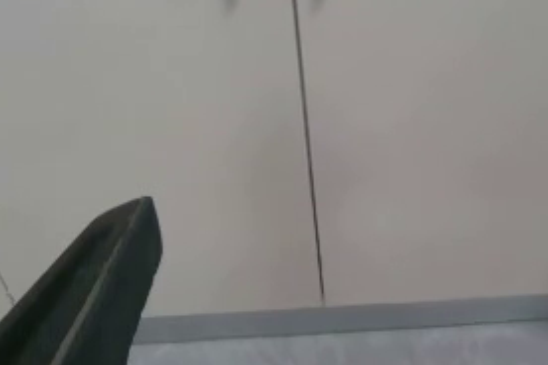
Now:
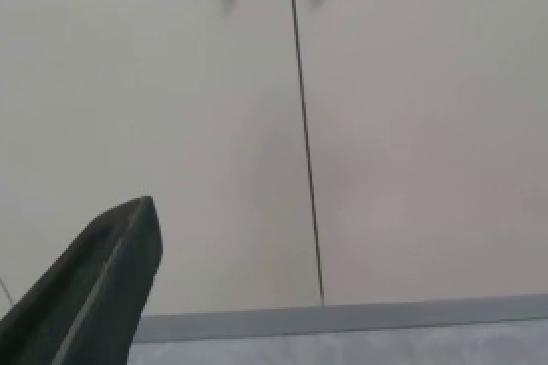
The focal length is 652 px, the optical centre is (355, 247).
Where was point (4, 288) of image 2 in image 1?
[6, 288]
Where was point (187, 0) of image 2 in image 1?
[189, 1]
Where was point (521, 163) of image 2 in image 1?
[521, 164]
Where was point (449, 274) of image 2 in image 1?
[450, 275]
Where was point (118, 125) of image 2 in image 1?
[119, 126]
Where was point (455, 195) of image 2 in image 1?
[456, 195]
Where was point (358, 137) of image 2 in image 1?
[359, 138]
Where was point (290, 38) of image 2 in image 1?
[292, 39]
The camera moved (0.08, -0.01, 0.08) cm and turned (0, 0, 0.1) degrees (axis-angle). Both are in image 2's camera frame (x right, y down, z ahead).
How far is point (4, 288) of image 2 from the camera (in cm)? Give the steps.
Same point in image 1: (6, 288)
Lens distortion: small
With the camera's turn undone = (6, 288) rotated by (0, 0, -0.1) degrees = (6, 289)
Disparity in x = 6 - 4 = 2 px, too small to triangulate
Depth ≈ 84.9 cm
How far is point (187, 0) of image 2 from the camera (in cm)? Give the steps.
Same point in image 1: (189, 1)
Lens distortion: small
With the camera's turn undone = (189, 1) rotated by (0, 0, -0.1) degrees = (189, 1)
Disparity in x = 189 - 187 = 2 px, too small to triangulate
Depth ≈ 61.9 cm
